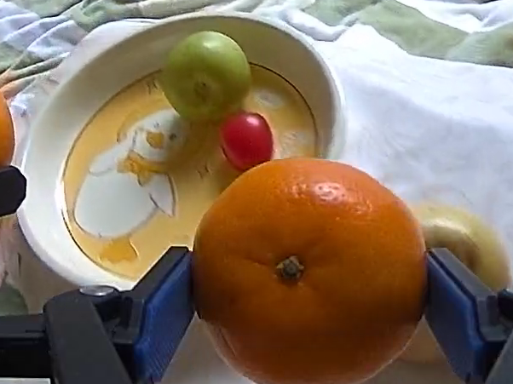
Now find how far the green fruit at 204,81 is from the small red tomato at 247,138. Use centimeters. 4.2 centimeters
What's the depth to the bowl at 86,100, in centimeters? 39.5 centimeters
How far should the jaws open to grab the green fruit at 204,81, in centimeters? 5.1 centimeters
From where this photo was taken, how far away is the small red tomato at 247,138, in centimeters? 33.8 centimeters
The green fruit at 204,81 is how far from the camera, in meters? 0.351 meters
